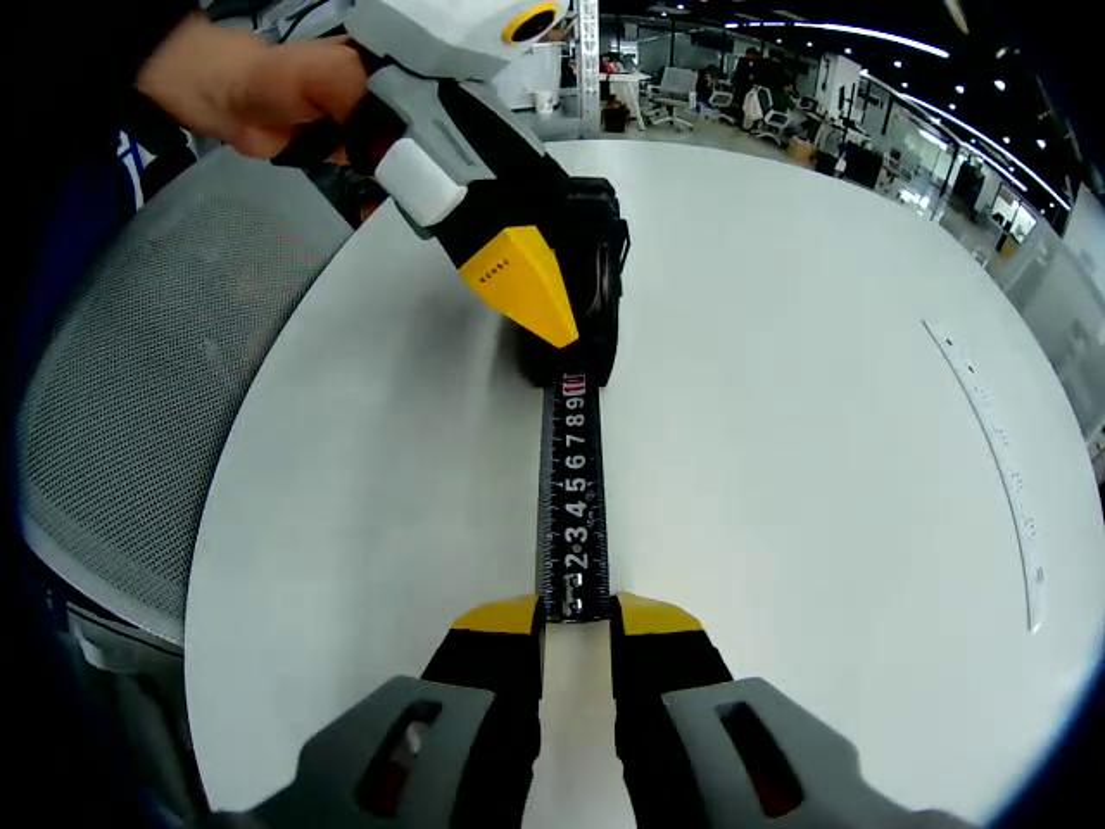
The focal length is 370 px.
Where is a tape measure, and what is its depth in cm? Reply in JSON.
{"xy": [574, 569], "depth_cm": 11.9}
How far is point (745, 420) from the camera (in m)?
0.16
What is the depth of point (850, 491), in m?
0.14
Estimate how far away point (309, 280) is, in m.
0.29
